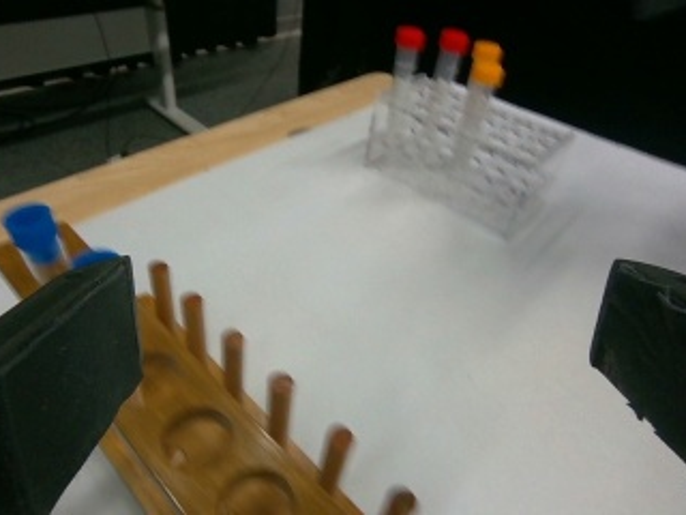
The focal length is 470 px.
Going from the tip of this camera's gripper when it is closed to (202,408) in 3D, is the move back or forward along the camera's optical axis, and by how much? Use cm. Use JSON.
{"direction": "forward", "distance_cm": 4.9}

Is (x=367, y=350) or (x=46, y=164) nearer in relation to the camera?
(x=367, y=350)

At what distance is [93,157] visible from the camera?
152.5 centimetres

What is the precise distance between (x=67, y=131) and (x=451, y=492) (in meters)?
1.841

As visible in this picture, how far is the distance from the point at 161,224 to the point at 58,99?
1.858m

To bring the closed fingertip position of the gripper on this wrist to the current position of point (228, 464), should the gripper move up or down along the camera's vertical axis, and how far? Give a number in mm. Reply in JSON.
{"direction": "down", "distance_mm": 57}

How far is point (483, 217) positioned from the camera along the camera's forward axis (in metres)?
0.403

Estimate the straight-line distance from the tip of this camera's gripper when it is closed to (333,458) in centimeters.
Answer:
8.5

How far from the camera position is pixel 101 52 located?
1545 millimetres

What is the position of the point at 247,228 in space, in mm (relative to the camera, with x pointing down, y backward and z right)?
(-23, -367, -76)

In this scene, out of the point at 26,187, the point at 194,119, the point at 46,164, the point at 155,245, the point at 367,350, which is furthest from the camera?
the point at 194,119

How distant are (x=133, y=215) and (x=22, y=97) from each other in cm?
190.8

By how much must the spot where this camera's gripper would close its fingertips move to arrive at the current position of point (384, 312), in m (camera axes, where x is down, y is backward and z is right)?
(0.029, -0.203, 0.024)

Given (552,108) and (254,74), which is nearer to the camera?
(552,108)

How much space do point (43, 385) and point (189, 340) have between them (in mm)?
163

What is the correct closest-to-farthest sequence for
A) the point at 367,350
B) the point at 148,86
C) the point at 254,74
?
the point at 367,350 → the point at 148,86 → the point at 254,74

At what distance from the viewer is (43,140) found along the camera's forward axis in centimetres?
157.3

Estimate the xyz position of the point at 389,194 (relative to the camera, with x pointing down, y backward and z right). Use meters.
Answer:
(-0.058, -0.428, 0.041)

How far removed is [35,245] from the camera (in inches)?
6.44

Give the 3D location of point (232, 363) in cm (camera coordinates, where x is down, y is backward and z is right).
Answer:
(4.6, -19.8, -4.8)

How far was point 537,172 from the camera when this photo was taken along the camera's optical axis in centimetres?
36.5

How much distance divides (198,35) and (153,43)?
2.314ft

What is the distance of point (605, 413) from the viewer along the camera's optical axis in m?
0.277

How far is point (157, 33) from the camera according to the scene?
158.1 centimetres

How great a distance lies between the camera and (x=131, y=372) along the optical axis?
0.272 ft

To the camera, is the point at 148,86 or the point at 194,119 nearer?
the point at 194,119

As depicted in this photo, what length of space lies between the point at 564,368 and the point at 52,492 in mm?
300
